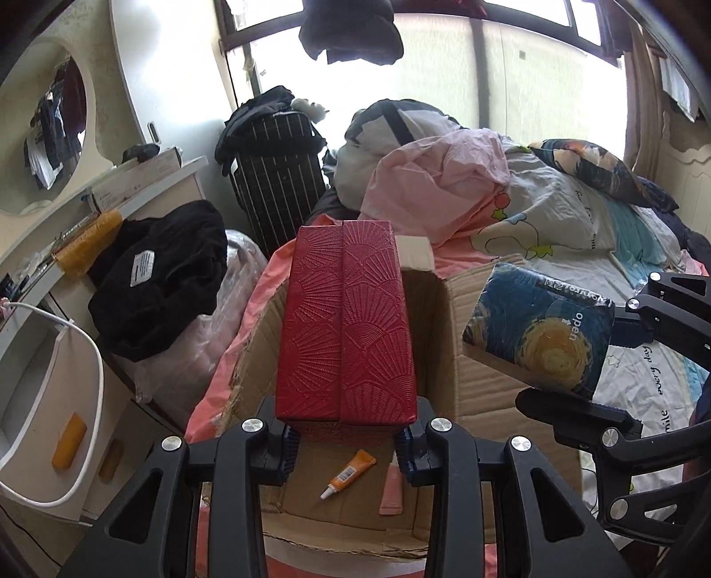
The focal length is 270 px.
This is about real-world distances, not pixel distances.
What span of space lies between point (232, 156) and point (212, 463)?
926 mm

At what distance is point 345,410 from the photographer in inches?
2.21

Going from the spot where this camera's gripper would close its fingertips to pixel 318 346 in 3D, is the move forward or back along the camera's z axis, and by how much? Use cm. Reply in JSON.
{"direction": "back", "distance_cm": 6.5}

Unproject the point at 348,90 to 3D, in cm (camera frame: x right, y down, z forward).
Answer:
(1.9, -104.5, 103.7)

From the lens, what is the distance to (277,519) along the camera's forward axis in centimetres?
22.1

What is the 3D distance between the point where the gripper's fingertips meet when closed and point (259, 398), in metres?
0.141

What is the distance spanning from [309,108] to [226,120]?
49.2 centimetres

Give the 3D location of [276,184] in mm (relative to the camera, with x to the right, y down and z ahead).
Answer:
(-225, -397, 824)

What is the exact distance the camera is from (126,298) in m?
0.284

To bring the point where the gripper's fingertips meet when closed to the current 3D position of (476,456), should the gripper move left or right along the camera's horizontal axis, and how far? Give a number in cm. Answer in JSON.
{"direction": "right", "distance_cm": 3.6}

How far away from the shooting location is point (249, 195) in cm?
83.8

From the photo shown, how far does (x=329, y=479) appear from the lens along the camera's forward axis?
260 mm

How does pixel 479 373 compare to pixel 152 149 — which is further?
pixel 152 149

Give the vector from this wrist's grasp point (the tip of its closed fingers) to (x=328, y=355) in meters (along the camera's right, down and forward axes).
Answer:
(-0.004, -0.023, -0.067)

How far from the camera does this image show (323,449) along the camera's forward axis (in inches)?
11.37

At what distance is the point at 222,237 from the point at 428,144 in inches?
17.95

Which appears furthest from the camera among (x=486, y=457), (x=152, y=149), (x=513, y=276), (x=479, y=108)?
(x=479, y=108)

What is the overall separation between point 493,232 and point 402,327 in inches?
23.00

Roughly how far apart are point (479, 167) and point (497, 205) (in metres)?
0.104

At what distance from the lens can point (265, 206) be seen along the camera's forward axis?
87.1cm

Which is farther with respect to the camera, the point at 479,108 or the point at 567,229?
the point at 479,108

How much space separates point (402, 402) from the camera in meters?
0.057

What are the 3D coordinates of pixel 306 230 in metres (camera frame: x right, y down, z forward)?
(-0.013, -0.025, 0.089)

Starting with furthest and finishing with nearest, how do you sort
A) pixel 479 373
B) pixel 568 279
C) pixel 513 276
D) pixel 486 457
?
pixel 568 279 → pixel 479 373 → pixel 513 276 → pixel 486 457

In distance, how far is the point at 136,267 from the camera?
30.5cm

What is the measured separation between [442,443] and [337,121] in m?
1.455

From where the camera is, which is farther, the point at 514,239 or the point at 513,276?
the point at 514,239
